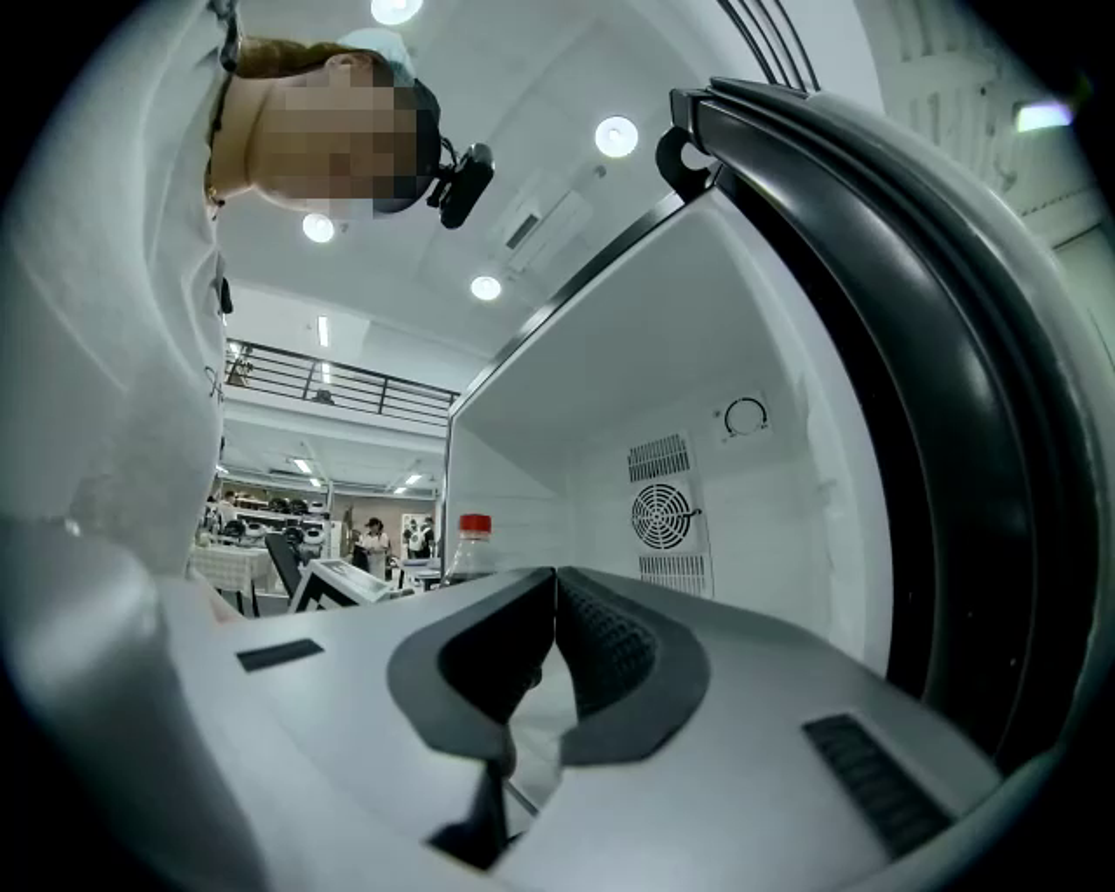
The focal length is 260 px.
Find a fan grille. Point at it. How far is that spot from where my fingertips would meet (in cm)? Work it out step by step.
Where the fingertips would meet: pixel (543, 563), depth: about 10.7 cm
Fan grille: pixel (664, 516), depth: about 30.8 cm
Forward = object depth - fingertip depth = 30.8 - 10.7 = 20.1 cm
Right of the fingertips: about 13.8 cm
Down from the fingertips: about 4.2 cm
Straight-line distance = sqrt(forward^2 + right^2 + down^2) = sqrt(20.1^2 + 13.8^2 + 4.2^2) = 24.7 cm
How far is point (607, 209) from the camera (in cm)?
278.2
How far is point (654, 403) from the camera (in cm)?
32.8
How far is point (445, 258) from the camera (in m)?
3.227
